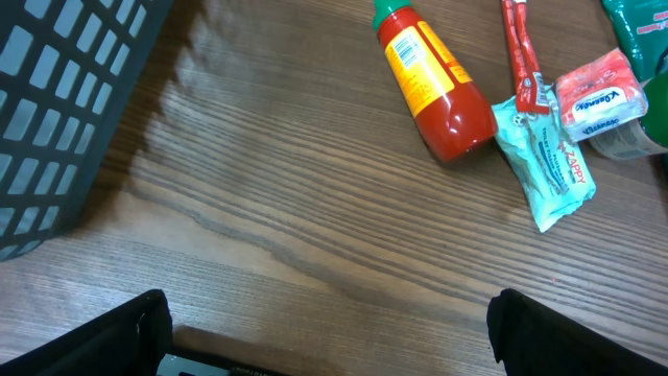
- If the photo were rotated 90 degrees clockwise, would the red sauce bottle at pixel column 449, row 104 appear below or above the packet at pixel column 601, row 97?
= above
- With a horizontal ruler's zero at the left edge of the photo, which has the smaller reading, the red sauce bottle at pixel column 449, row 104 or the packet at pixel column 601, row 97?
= the red sauce bottle
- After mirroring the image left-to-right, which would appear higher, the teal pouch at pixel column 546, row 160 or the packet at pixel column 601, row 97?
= the packet
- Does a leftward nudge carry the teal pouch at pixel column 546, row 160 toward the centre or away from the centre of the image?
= toward the centre
